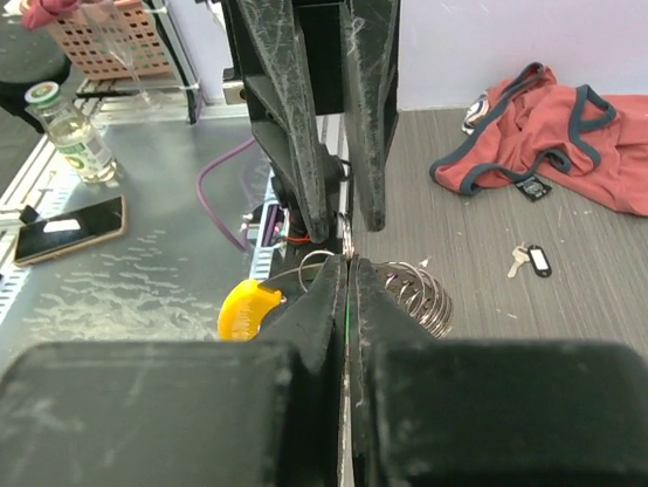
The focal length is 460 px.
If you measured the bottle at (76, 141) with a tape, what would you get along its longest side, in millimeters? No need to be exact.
172 mm

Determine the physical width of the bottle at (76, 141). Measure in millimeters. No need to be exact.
64 mm

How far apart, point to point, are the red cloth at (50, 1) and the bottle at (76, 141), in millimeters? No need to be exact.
304 mm

